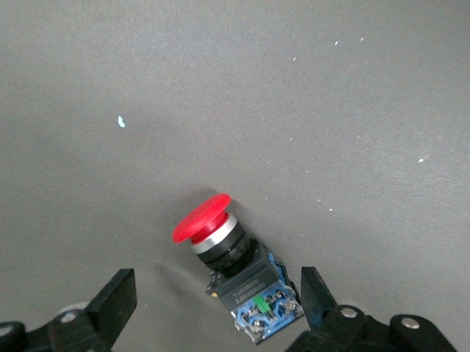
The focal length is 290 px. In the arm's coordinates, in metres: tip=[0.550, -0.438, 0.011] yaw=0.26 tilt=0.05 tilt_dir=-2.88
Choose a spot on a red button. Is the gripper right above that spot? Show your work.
Red button: pixel (220, 239)
Spot straight below the gripper: (219, 286)
Offset right in the image: about 0.003 m
Offset up in the image: about 0.031 m
Image right, in the arm's axes = (cos(yaw), sin(yaw)) = (cos(0.26), sin(0.26)) = (0.966, 0.257)
Image up, in the arm's axes = (-sin(yaw), cos(yaw)) = (-0.257, 0.966)
Move = offset right * image right + offset up * image up = 0.003 * (0.966, 0.257) + 0.031 * (-0.257, 0.966) = (-0.005, 0.031) m
New position = tip + move = (0.550, -0.438) + (-0.005, 0.031) = (0.545, -0.407) m
Length of the move = sqrt((-0.005)^2 + 0.031^2) = 0.031 m
Lined up (within 0.02 m)? 0.031 >= 0.02, so no
